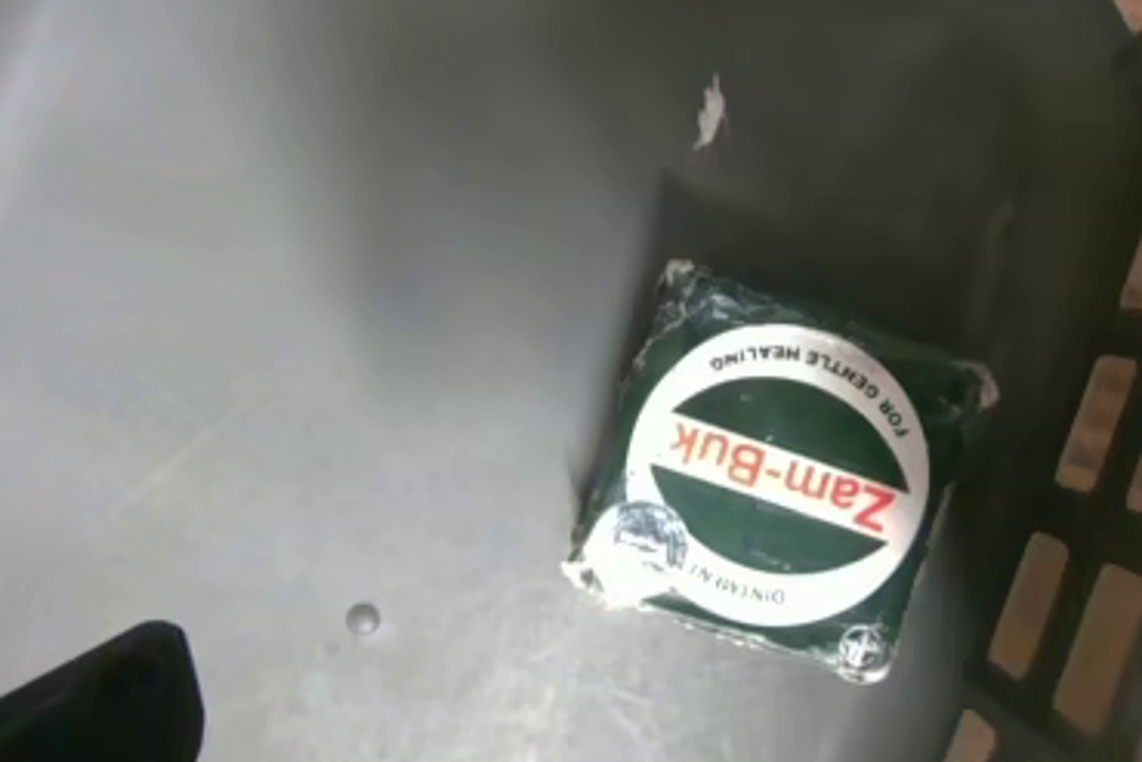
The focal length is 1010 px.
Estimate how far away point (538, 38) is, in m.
0.204
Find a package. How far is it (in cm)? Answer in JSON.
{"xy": [785, 439], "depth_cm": 18.1}
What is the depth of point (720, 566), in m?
0.182
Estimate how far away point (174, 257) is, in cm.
20.1
